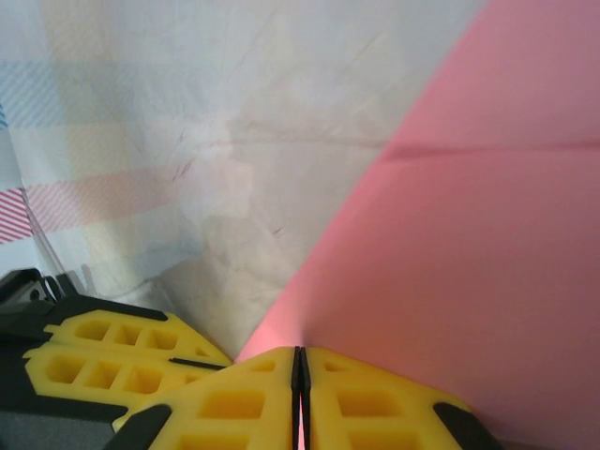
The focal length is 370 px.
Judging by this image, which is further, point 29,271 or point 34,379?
point 29,271

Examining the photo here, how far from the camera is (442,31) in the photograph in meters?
0.051

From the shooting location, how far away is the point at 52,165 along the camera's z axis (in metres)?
0.304

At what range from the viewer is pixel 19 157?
0.460 meters

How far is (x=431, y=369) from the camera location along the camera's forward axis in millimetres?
68

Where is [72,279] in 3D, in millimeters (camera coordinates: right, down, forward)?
(-243, 58, 399)

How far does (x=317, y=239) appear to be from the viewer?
0.083 m

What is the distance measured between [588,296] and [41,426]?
0.126m

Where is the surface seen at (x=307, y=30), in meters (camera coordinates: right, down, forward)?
(0.002, -0.037, 0.069)

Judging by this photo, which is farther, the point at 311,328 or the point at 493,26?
the point at 311,328

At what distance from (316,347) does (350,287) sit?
0.024 metres

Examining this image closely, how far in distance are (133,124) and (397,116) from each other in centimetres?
12.0

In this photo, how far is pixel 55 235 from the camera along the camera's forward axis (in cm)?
39.8

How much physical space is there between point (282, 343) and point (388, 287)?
4.6 centimetres

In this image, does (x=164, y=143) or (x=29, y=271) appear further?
(x=29, y=271)

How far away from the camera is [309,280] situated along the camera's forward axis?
0.089 m

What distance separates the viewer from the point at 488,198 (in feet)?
0.173

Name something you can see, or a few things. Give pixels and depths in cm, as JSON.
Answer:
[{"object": "paper", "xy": [469, 234], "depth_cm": 5.6}]
